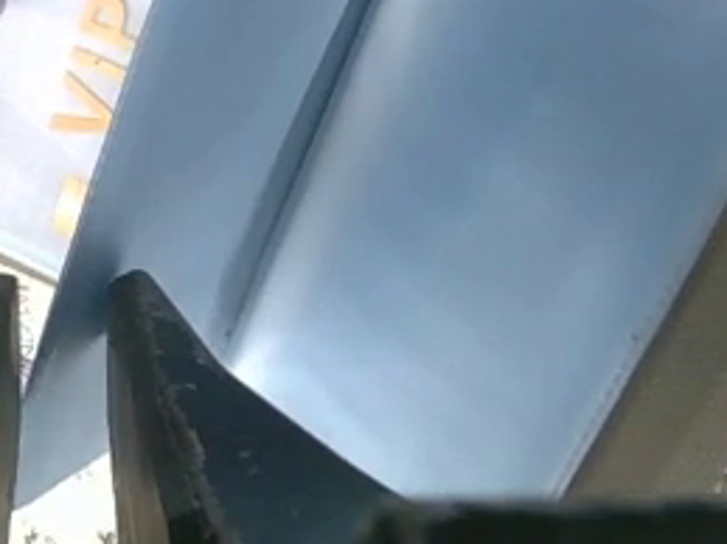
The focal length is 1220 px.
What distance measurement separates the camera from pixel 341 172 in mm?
183

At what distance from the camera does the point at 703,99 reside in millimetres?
167

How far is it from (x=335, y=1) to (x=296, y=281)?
44mm

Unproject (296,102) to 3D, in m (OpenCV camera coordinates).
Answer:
(-0.010, -0.024, 0.175)

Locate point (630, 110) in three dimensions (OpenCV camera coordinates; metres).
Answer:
(0.034, -0.022, 0.170)

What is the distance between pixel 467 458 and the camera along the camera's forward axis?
7.39 inches

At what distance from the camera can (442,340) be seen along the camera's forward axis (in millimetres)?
184

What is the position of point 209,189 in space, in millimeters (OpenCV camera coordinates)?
(-21, -11, 165)

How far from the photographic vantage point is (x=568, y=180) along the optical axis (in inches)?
6.84

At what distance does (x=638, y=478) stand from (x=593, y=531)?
0.497ft

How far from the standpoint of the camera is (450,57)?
0.174 meters

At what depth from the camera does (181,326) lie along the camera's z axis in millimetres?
121

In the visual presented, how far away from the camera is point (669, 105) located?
0.168m

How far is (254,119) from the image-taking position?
168 millimetres
